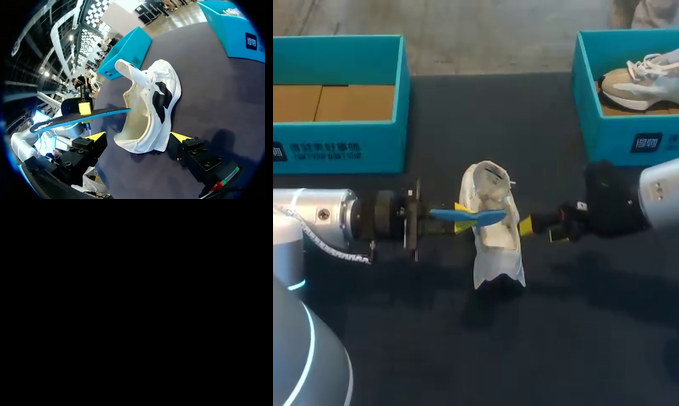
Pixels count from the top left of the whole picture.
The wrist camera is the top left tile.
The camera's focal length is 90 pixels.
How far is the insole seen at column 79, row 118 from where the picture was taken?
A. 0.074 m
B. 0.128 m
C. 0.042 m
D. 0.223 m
B. 0.128 m
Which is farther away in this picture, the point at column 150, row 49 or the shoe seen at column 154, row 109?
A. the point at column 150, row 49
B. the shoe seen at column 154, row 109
A. the point at column 150, row 49
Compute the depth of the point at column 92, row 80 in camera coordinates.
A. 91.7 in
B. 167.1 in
A. 91.7 in
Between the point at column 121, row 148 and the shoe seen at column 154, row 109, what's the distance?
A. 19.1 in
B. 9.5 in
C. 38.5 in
B. 9.5 in
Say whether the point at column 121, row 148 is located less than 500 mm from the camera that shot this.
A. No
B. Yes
B. Yes
